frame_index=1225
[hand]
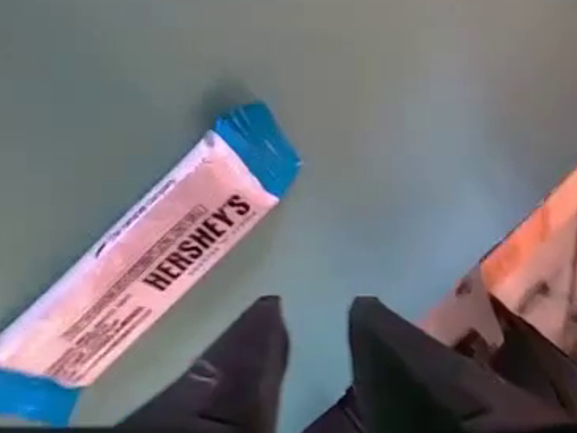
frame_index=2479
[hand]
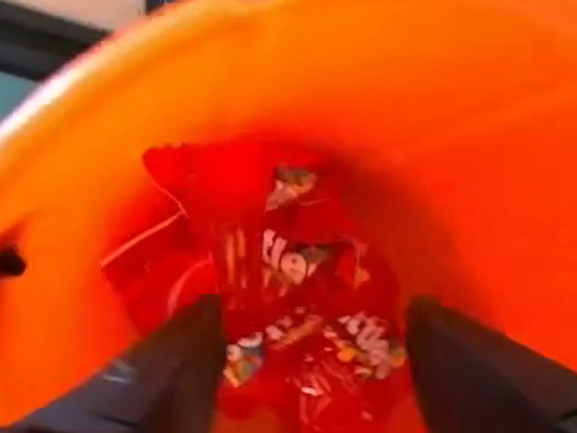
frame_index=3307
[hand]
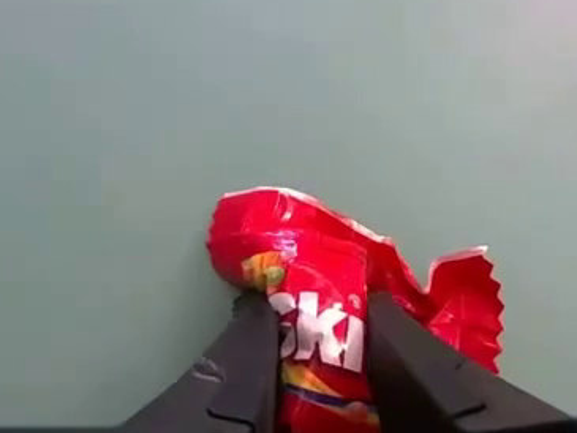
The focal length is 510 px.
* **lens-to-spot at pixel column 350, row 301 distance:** 10 centimeters
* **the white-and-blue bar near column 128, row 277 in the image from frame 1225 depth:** 12 centimeters
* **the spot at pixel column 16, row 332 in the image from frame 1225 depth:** 10 centimeters
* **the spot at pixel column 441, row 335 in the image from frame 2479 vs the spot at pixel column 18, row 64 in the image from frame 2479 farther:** The spot at pixel column 18, row 64 in the image from frame 2479
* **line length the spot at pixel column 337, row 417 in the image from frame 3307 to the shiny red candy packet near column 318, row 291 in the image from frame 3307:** 2 centimeters
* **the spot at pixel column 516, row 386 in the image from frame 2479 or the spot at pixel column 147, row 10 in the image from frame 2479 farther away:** The spot at pixel column 147, row 10 in the image from frame 2479
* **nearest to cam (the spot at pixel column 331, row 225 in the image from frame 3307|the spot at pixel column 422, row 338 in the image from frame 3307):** The spot at pixel column 422, row 338 in the image from frame 3307
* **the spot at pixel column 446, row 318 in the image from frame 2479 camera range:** 9 centimeters
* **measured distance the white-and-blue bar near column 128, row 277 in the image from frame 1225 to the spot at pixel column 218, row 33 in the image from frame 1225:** 6 centimeters
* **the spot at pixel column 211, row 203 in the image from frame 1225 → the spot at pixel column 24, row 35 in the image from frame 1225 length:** 5 centimeters
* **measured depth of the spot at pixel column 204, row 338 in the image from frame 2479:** 9 centimeters
